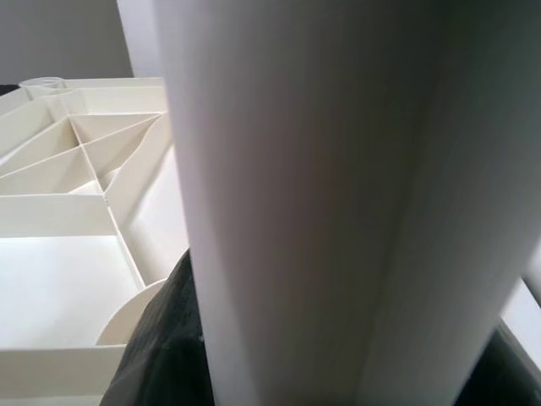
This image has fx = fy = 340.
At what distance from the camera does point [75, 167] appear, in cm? Roughly 25.3 centimetres from the viewpoint.
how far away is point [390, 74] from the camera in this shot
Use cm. Roughly 3.9 centimetres from the viewpoint.
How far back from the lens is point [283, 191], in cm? About 4.7 centimetres from the camera.
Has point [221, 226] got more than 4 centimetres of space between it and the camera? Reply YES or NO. YES
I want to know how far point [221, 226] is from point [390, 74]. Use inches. approx 1.3 inches
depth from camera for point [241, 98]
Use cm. The camera is 4.4 centimetres from point [241, 98].
